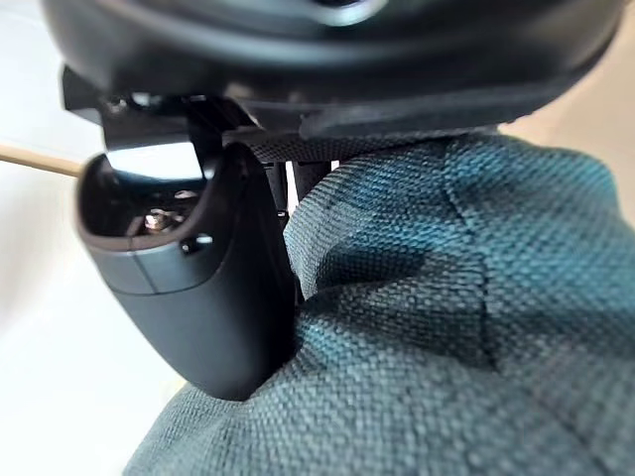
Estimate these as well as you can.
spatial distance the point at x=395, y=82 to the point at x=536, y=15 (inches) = 0.8
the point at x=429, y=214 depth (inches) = 2.5
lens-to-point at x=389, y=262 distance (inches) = 2.6
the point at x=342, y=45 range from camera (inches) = 1.7
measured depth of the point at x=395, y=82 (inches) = 1.9
